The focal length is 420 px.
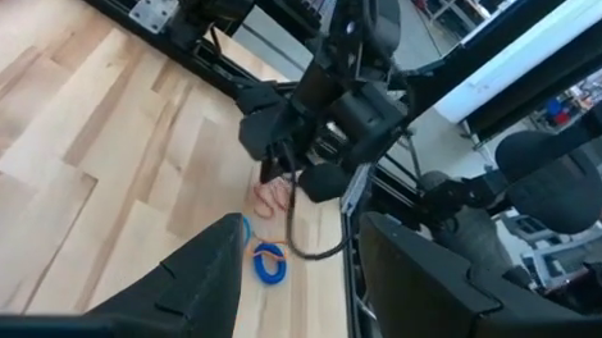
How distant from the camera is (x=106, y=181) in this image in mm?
434

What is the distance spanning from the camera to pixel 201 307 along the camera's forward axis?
61mm

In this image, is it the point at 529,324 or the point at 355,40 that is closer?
the point at 529,324

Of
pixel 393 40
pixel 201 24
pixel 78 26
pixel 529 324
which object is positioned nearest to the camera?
pixel 529 324

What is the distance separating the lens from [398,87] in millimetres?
672

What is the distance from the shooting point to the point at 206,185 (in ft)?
1.745

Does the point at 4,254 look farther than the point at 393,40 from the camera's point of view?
No

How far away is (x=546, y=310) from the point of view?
0.211ft

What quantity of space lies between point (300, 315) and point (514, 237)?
2.540m

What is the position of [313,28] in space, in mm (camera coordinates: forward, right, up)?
(965, 26, 329)

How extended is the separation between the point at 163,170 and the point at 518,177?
2.065 ft

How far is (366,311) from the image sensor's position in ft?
1.968

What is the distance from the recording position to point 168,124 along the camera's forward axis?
547mm

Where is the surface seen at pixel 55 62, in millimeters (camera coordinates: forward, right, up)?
(474, -298, 130)

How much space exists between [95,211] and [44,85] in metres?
0.169

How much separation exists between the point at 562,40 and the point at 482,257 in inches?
132.34

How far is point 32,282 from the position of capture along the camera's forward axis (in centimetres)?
33.0

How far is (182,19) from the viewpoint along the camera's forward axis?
606 millimetres

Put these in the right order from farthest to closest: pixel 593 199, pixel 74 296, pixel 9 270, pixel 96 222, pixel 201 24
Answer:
pixel 593 199, pixel 201 24, pixel 96 222, pixel 74 296, pixel 9 270

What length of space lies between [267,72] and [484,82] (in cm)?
401.1

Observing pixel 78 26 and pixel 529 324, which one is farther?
pixel 78 26

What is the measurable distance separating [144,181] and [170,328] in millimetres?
451

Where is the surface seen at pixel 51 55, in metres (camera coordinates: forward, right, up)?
(0.477, -0.305, 0.139)
